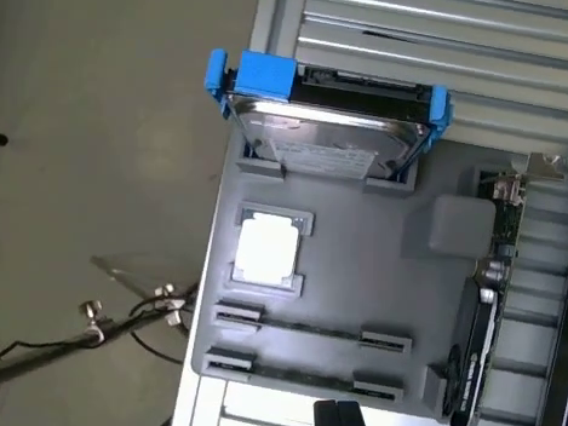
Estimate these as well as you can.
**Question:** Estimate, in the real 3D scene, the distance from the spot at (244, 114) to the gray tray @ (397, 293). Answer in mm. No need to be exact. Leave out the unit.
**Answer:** 192

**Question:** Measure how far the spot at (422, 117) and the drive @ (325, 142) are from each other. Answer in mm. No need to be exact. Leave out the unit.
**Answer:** 59

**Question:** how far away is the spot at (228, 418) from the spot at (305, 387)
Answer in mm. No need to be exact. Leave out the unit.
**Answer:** 71

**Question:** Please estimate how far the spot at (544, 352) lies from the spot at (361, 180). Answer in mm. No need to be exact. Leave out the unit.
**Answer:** 192

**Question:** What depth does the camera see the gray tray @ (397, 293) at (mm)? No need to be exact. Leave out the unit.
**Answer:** 354

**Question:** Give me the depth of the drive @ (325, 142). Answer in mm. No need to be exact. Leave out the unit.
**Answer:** 260

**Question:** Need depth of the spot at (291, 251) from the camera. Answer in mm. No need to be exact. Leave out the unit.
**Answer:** 351

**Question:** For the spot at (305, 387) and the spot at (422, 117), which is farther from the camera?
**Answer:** spot at (305, 387)

